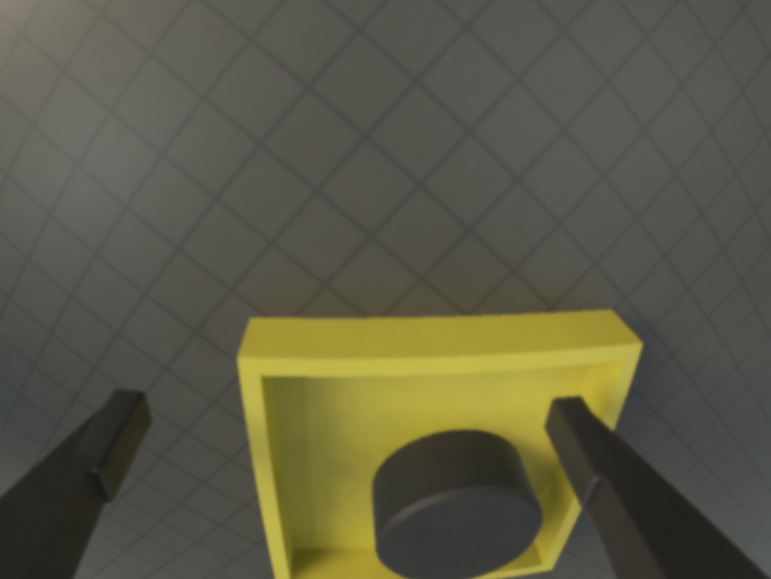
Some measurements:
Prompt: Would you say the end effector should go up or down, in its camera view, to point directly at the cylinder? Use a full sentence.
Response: In the camera picture, the vertical way to aim at the cylinder is down.

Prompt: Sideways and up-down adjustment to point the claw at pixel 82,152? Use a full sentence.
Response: For a straight-on approach to pixel 82,152, shift the end effector 2.6 inches left and 2.2 inches up.

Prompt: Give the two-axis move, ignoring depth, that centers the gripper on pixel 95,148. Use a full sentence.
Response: The sideways and vertical offset from the gripper's axis to pixel 95,148 is 2.4 inches left and 2.3 inches up.

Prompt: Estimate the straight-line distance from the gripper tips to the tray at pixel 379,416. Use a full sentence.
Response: The straight-line distance between the gripper tips and the tray is 1.2 inches.

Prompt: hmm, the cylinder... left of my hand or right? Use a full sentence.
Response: Horizontally, the cylinder is offset from the gripper to the right.

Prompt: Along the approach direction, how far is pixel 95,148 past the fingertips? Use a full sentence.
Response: The forward distance from the fingertips along the approach axis to pixel 95,148 is 0.9 inches.

